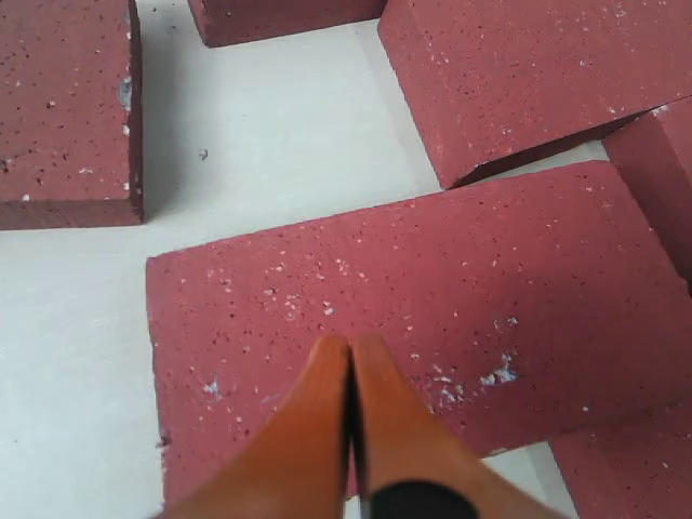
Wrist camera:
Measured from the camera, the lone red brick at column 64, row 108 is 245 mm away.
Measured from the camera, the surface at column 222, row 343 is 230 mm away.
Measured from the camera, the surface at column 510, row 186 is 272 mm away.
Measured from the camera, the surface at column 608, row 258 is 265 mm away.
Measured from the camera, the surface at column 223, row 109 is 314 mm away.
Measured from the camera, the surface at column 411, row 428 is 79 mm away.
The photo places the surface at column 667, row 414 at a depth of 278 mm.
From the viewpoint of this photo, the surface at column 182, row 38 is 320 mm away.
